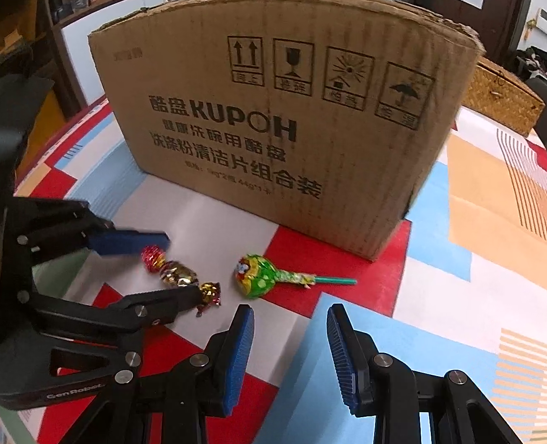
Depth to the green stick at x=261, y=278, please. Reply in plain English.
Answer:
The green stick at x=261, y=278 appears at a camera distance of 14.6 cm.
Need depth of the spot at pixel x=137, y=366 from the camera. Reply in plain English.
Answer:
The picture puts the spot at pixel x=137, y=366 at a depth of 8.1 cm.
How far does the camera sit from the spot at pixel x=190, y=194? Reply in plain English.
Answer:
Seen from the camera, the spot at pixel x=190, y=194 lies at a depth of 21.3 cm.
The spot at pixel x=300, y=127: more than 20 cm from the lens or not?
Answer:
Nope
Given 2.9 cm, is the spot at pixel x=431, y=403 nearer the camera than that?
Answer:
Nope
Between the spot at pixel x=162, y=219 and the spot at pixel x=102, y=148, which is nearer the lens? Reply in plain English.
Answer:
When the spot at pixel x=102, y=148 and the spot at pixel x=162, y=219 are compared by distance to the camera, the closer is the spot at pixel x=162, y=219.
In this picture, how far from the camera is the spot at pixel x=212, y=123? Reply in plain English.
Answer:
The depth of the spot at pixel x=212, y=123 is 13.5 cm.
